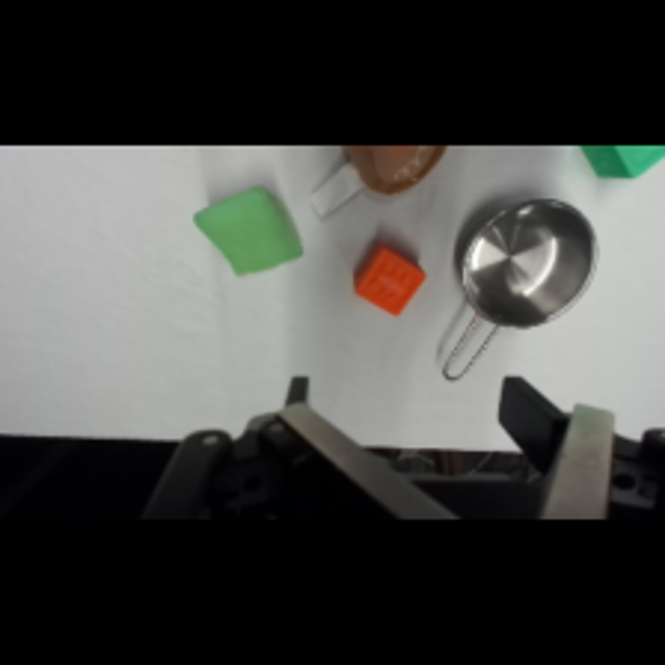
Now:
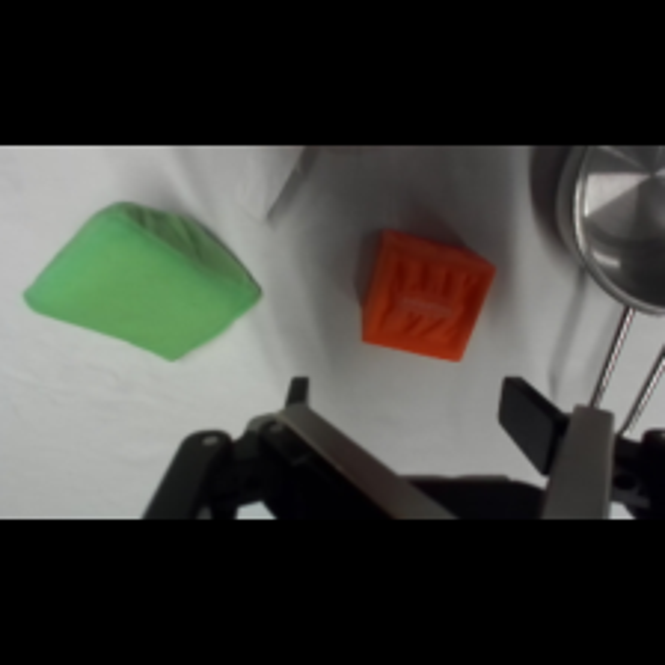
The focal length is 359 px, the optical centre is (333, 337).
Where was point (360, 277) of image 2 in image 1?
[359, 261]
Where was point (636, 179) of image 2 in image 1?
[502, 256]
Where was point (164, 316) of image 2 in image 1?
[252, 248]
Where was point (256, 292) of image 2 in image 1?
[300, 252]
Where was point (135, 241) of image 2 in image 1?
[263, 208]
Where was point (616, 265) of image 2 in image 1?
[480, 294]
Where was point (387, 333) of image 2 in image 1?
[368, 292]
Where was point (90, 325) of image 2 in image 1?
[216, 240]
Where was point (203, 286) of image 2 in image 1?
[280, 239]
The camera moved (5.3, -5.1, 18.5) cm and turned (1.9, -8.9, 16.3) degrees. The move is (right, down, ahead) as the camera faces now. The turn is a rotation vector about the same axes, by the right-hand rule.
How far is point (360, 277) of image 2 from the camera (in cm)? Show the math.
Same point in image 1: (359, 261)
Lens distortion: small
Without the rotation = (359, 261) rotated by (-1.9, 8.9, -16.3) degrees = (394, 260)
Shift in x = 394 - 360 = 34 px
Pixels from centre = 394 - 333 = 61 px
Depth = (focal length × move right - pixels from centre × move ahead) / shift = (359 × 5.3 - 61 × 18.5) / 34 = (1902.7 - 1128.5) / 34 = 774.2 / 34 = 22.8 cm
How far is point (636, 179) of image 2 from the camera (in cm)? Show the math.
Same point in image 1: (502, 256)
Lens distortion: small
Without the rotation = (502, 256) rotated by (-1.9, 8.9, -16.3) degrees = (542, 206)
Shift in x = 542 - 636 = -94 px
Pixels from centre = 542 - 333 = 209 px
Depth = (focal length × move right - pixels from centre × move ahead) / shift = (359 × 5.3 - 209 × 18.5) / (-94) = (1902.7 - 3866.5) / (-94) = -1963.8 / (-94) = 20.9 cm
